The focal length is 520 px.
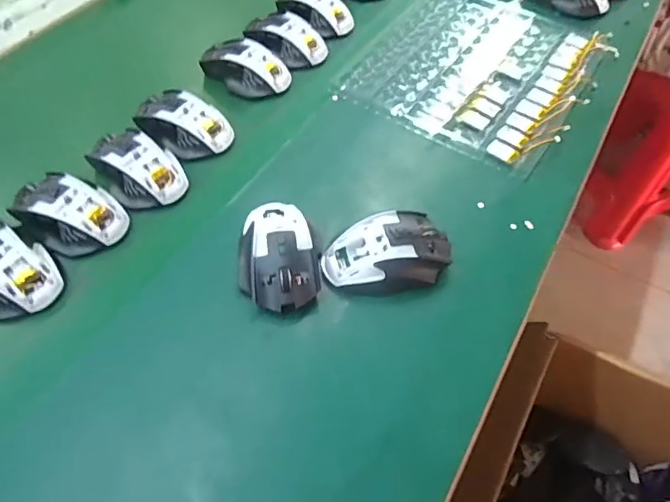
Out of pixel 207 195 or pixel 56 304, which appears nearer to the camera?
pixel 56 304

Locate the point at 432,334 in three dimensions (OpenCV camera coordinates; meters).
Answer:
(0.088, 0.075, 0.472)

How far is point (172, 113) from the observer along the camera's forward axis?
55.1cm

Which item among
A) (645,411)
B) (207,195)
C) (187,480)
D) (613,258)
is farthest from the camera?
(613,258)

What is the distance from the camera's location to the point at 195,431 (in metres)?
0.39

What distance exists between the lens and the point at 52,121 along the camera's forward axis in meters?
1.11

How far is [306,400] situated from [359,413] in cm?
4.8

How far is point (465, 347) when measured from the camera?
1.558 ft

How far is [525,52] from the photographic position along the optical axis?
27.29 inches

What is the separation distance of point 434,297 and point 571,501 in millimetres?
708

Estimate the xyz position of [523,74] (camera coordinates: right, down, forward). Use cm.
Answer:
(23.6, -22.2, 66.3)

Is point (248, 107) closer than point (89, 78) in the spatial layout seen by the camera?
Yes

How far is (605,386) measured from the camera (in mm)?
875

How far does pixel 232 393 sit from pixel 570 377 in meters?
0.75

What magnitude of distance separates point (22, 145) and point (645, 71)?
1363 millimetres

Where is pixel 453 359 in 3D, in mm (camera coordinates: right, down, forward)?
(106, 97, 471)

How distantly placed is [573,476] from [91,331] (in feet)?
2.93

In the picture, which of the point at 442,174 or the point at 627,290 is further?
the point at 627,290

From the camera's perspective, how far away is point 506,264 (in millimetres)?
501

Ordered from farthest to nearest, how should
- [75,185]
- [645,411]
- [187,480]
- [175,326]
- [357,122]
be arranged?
[645,411] > [357,122] > [75,185] > [175,326] > [187,480]

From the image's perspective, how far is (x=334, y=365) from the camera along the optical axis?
449 mm

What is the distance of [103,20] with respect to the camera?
1196 mm

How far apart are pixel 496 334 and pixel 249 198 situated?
0.28m
